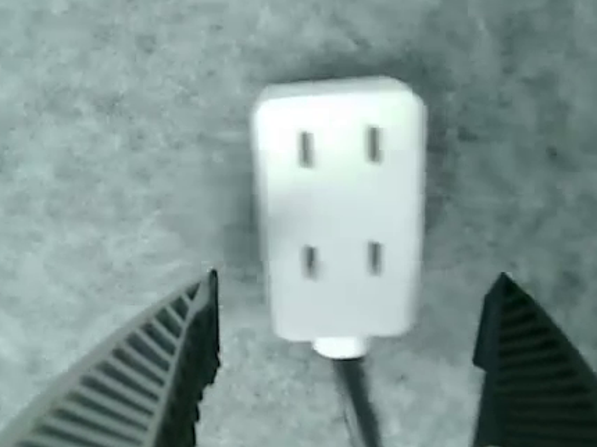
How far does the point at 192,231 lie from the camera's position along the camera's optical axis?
0.404 feet

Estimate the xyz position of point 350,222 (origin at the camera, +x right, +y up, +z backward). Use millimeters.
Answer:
(9, 0, -107)

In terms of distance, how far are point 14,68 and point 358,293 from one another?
0.076 metres

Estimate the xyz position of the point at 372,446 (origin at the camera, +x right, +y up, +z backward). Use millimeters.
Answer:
(15, -45, -133)

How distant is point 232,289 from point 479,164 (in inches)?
2.11

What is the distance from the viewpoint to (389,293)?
0.113 metres

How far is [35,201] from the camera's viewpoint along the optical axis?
0.399 feet

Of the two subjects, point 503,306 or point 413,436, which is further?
point 413,436

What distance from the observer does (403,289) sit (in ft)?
0.370

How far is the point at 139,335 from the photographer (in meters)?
0.100

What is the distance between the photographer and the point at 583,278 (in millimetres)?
129

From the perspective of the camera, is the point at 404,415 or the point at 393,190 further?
the point at 404,415

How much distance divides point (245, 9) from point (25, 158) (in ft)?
0.167

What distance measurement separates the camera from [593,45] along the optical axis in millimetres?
117

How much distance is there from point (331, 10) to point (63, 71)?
51mm

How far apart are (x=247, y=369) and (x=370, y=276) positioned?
0.036m

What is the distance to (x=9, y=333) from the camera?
0.128m

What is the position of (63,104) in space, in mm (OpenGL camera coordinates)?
(-45, 23, -118)

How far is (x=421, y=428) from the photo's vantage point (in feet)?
0.450

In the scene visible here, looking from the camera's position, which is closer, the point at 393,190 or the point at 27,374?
the point at 393,190

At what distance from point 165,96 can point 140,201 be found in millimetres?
21
